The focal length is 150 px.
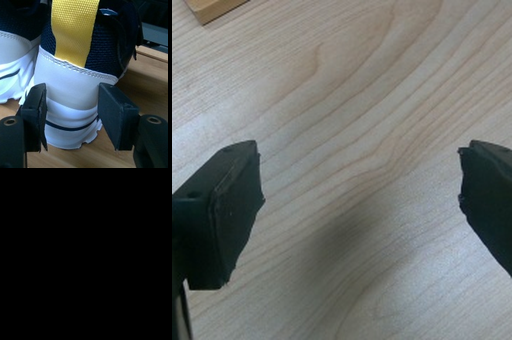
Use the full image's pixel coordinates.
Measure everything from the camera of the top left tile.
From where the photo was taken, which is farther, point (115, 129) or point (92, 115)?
point (92, 115)

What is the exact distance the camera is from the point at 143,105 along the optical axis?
7.53 inches

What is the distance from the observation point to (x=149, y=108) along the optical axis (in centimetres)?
18.9

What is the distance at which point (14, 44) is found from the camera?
0.412 ft

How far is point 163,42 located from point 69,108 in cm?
183.1

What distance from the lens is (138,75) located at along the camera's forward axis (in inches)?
8.96

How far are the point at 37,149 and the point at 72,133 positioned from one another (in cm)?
5.3

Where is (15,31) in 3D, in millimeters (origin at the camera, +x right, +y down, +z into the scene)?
(-57, -44, 120)

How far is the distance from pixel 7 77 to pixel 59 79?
6.1 centimetres

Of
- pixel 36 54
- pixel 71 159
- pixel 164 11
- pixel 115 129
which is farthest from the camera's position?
pixel 164 11

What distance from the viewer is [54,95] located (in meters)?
0.102

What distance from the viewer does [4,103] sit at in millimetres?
140

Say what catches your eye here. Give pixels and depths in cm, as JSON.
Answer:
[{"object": "yellow heel strap", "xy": [74, 39], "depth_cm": 10.0}]

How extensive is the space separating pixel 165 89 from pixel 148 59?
65 mm

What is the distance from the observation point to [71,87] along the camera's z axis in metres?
0.105

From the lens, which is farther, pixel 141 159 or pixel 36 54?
pixel 36 54

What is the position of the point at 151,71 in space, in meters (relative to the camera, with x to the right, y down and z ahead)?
(0.098, -0.019, 0.242)

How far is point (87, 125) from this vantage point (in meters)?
0.127
